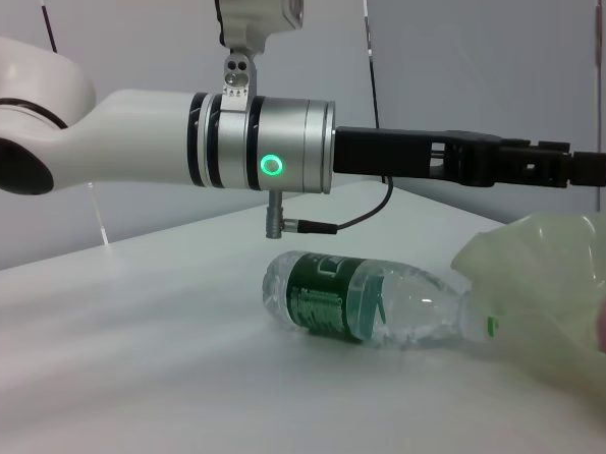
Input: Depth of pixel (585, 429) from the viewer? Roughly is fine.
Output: about 13 inches
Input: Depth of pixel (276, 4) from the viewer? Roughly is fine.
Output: about 13 inches
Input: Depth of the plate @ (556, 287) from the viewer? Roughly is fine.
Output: about 19 inches
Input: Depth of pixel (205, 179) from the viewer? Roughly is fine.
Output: about 15 inches
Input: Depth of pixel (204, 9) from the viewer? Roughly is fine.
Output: about 31 inches
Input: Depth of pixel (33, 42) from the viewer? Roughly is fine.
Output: about 29 inches
